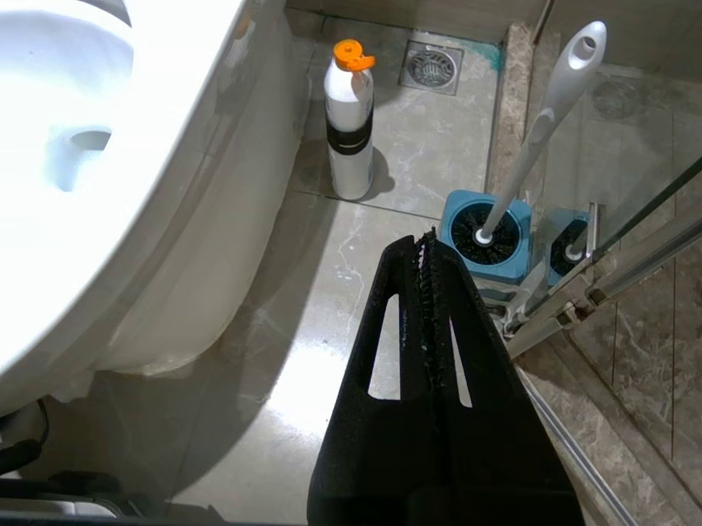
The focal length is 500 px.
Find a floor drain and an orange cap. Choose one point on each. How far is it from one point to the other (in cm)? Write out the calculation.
Floor drain: at (431, 68), depth ≈ 84.6 cm
Orange cap: at (348, 54), depth ≈ 51.1 cm
Difference across the image ≈ 18.3 cm
Depth difference = 84.6 - 51.1 = 33.5 cm
Distance = √(difference across the image² + depth difference²) = √(18.3² + 33.5²) = 38.2 cm
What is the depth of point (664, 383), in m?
0.64
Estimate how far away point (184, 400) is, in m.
0.66
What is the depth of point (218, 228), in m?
0.57
